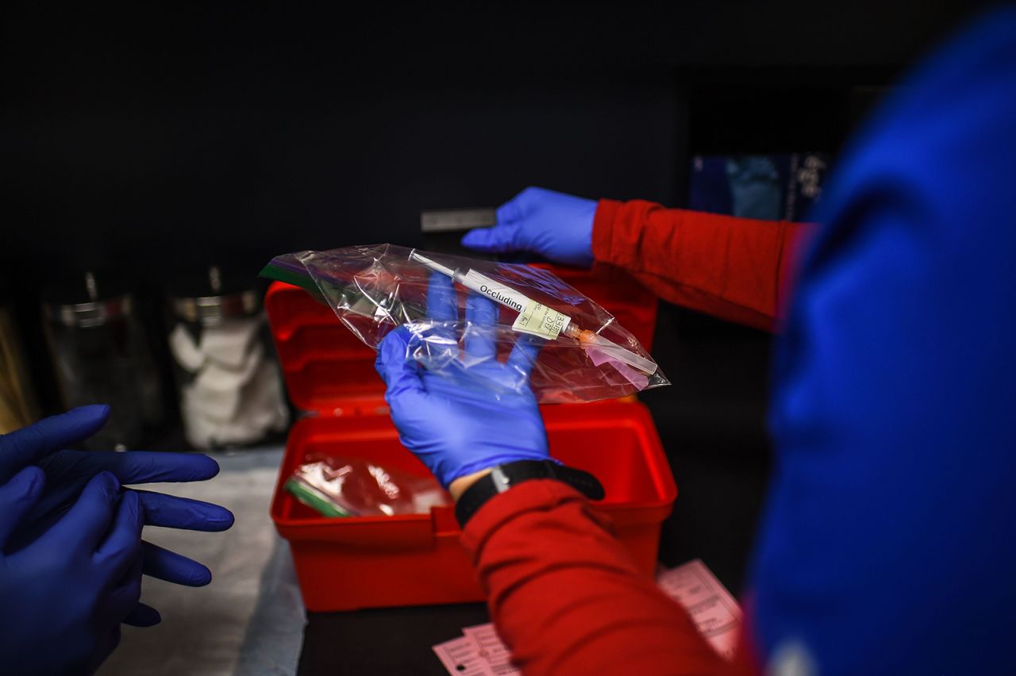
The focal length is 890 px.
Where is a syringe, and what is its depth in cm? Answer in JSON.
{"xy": [537, 315], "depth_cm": 63.5}
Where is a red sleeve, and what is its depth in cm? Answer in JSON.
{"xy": [702, 257], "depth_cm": 72.8}
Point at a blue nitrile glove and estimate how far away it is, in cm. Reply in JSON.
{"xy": [463, 393], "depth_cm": 61.6}
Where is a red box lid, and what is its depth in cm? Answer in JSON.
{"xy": [349, 362], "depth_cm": 80.1}
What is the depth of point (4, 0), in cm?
75.6
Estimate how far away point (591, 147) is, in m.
0.861
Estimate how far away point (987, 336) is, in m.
0.333
